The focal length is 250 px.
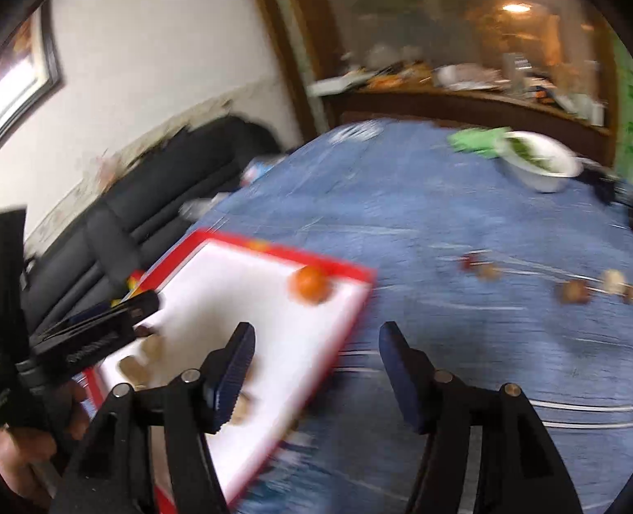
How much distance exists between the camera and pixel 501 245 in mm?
204

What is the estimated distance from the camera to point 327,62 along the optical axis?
912 millimetres

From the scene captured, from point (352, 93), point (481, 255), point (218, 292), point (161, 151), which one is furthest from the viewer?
point (161, 151)

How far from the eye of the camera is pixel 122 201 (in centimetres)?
81.5

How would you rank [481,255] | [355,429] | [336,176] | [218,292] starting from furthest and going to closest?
[336,176]
[218,292]
[481,255]
[355,429]

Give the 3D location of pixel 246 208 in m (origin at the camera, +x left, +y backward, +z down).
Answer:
(0.110, -0.383, -0.076)

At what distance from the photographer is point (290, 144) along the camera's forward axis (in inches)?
56.58

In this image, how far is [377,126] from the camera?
54.2cm

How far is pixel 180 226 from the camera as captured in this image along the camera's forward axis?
3.069 feet

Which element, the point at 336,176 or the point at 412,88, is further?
the point at 412,88

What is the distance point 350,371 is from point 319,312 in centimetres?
6.2

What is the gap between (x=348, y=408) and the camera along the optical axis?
0.464 feet

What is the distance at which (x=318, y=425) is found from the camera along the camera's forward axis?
0.138m

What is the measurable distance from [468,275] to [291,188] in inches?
11.99

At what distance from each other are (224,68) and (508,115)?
4.452 ft

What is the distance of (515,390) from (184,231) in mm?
1085

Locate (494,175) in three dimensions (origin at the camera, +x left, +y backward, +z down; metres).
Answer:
(-0.275, -0.305, -0.129)

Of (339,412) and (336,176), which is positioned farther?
(336,176)

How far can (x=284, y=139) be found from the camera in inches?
55.76

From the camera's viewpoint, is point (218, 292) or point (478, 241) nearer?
point (478, 241)

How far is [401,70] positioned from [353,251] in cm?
92.2

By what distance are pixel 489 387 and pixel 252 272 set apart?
0.245 metres

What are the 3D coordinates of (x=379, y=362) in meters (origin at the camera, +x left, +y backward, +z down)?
(-0.044, -0.160, 0.073)
